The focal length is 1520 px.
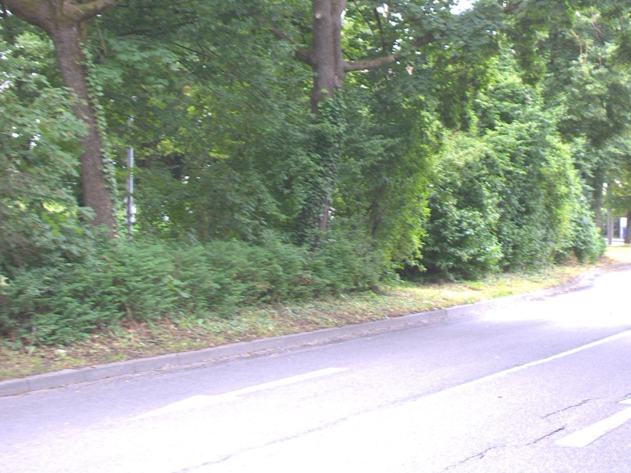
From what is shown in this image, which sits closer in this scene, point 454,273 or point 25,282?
point 25,282

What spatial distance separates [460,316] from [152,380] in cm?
1136

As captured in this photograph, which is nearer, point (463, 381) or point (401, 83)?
point (463, 381)

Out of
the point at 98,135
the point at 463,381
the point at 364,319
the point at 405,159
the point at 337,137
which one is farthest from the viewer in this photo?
the point at 405,159

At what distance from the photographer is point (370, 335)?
21.3 metres

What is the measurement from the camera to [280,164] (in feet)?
81.3

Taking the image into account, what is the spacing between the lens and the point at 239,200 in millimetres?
22361

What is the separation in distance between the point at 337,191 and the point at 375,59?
4904 millimetres

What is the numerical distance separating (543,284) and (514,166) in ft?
8.73

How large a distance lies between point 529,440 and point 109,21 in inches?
462

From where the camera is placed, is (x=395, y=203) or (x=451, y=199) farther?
(x=451, y=199)

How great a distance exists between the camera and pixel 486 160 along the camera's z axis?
32.7 meters

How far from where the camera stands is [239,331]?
18.9 meters

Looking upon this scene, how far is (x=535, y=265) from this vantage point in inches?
1550

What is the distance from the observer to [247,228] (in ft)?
73.8

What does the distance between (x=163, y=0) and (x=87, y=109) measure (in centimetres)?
311

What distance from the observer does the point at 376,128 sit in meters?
26.5

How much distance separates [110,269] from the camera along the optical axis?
16735mm

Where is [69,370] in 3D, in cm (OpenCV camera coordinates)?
(-236, 128, 1454)

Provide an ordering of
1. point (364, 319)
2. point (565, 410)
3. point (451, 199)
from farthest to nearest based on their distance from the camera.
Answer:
point (451, 199) → point (364, 319) → point (565, 410)

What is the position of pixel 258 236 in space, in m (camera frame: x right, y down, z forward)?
(-0.96, -0.01, 25.23)

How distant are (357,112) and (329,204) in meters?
1.58

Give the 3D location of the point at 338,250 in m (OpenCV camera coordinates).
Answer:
(0.35, 0.22, 23.58)
